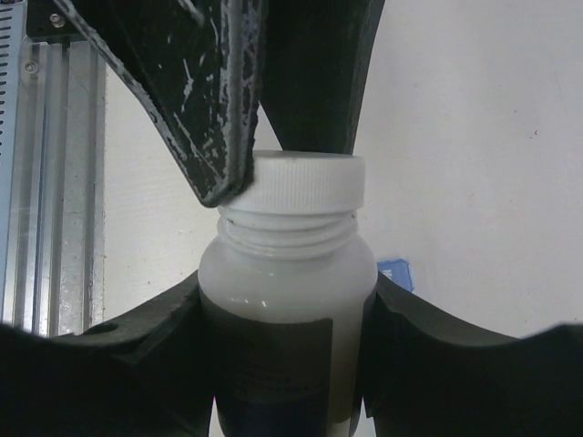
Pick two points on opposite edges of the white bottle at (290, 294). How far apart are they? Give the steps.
Physical size ≈ 4.5 cm
Edge pixels: (201, 294), (372, 294)
Apparent size = 372 - 201 = 171 px
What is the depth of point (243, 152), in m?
0.073
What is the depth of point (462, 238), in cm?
31.2
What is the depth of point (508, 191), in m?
0.321
